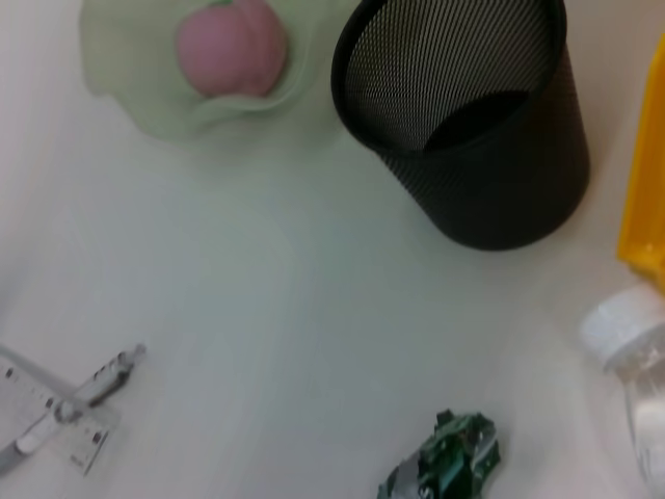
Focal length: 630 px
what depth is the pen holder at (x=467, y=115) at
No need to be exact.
about 31 cm
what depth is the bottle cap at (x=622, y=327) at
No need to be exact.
about 22 cm
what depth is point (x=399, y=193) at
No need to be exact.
about 32 cm
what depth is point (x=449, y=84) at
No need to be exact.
about 29 cm
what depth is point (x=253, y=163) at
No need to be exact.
about 37 cm
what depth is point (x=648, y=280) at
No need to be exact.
about 23 cm
